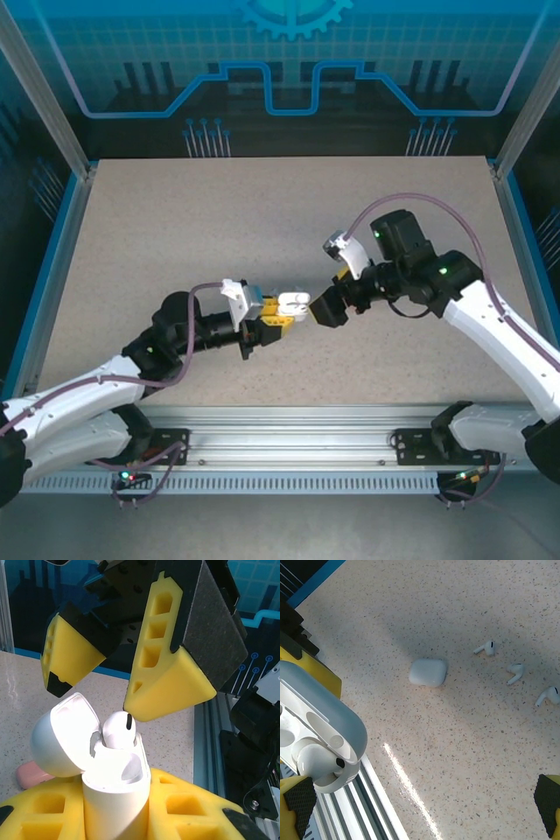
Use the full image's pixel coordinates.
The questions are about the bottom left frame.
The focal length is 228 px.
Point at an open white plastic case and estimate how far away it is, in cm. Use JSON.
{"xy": [112, 793], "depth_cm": 6.0}
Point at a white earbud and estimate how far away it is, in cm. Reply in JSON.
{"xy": [118, 730], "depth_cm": 9.5}
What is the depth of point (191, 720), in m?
0.538
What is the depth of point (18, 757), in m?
0.393
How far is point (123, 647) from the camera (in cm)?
71.8
